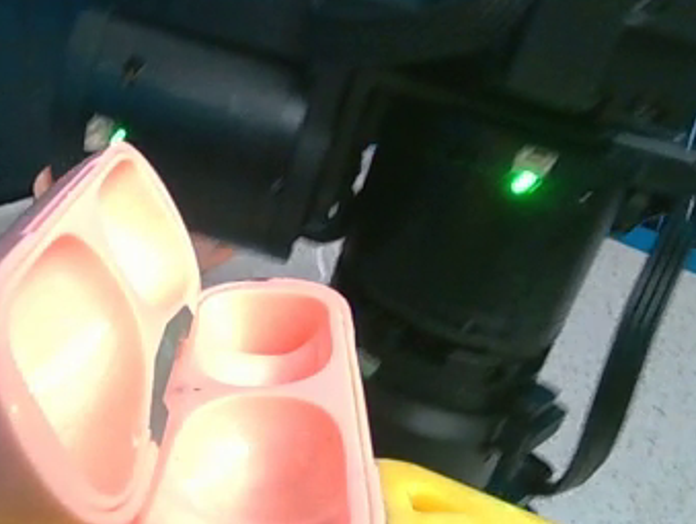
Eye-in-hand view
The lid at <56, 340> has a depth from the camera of 0.07 m.
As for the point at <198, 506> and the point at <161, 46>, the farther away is the point at <161, 46>.
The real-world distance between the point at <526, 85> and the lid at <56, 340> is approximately 0.10 m.
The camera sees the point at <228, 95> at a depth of 0.16 m.
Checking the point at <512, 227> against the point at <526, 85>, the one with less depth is the point at <526, 85>.
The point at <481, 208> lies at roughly 0.17 m from the camera.
